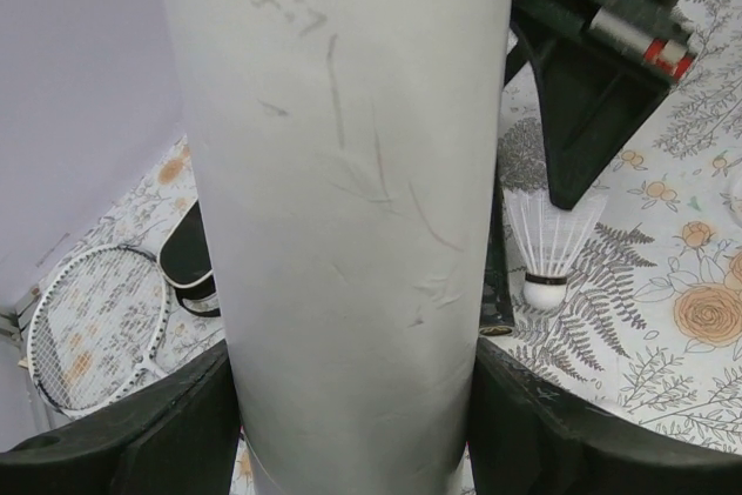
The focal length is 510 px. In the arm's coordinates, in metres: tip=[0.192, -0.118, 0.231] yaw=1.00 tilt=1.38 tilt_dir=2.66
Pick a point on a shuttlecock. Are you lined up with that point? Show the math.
Shuttlecock: at (551, 231)
Going straight down, the gripper lands at: (361, 347)
Error right in the picture ≈ 0.054 m
Error up in the picture ≈ 0.120 m
Picture right, in the arm's axes = (cos(yaw), sin(yaw)) = (cos(1.00), sin(1.00)) = (0.540, 0.841)
Picture up, in the arm's axes = (-sin(yaw), cos(yaw)) = (-0.841, 0.540)
Move = error right × picture right + error up × picture up = 0.054 × (0.540, 0.841) + 0.120 × (-0.841, 0.540) = (-0.072, 0.110) m
New position = tip + move = (0.192, -0.118) + (-0.072, 0.110) = (0.120, -0.008) m
Distance to move = √((-0.072)² + 0.110²) = 0.131 m
Lined up (within 0.02 m)? 0.131 ≥ 0.02, so no
